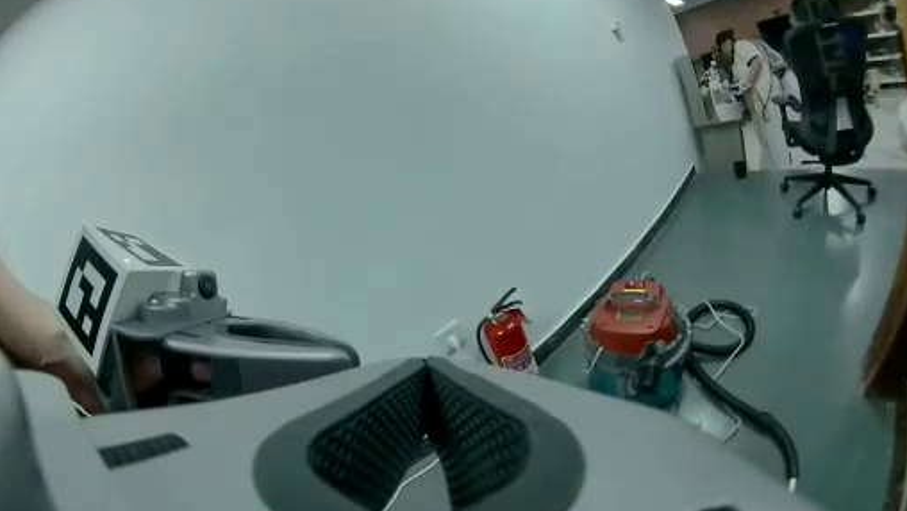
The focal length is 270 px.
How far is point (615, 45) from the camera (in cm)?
122.1
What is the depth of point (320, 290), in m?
0.71
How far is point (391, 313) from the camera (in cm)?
78.9
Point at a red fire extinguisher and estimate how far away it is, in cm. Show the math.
Location: (502, 327)
Edge pixels: (476, 340), (522, 330)
Size in pixels = √((522 − 476)² + (340 − 330)²) = 47 px
Actual size ≈ 15.3 cm
Depth = focal length × actual size ÷ size in pixels = 270 × 15.3 ÷ 47 = 87.9 cm
